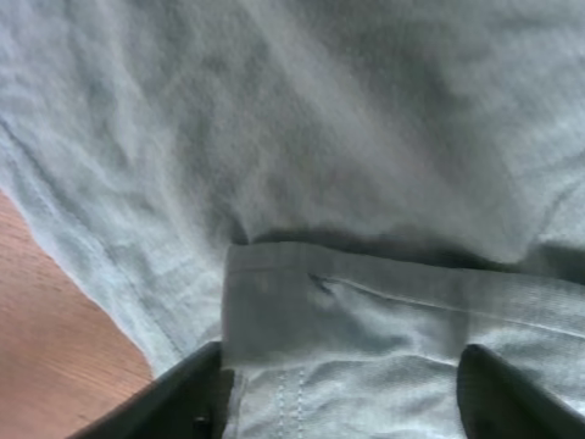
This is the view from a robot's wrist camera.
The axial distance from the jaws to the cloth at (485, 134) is 2.2 centimetres.
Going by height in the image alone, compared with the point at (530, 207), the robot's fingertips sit lower.
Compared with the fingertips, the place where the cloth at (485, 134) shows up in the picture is higher.
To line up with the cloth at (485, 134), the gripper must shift right.
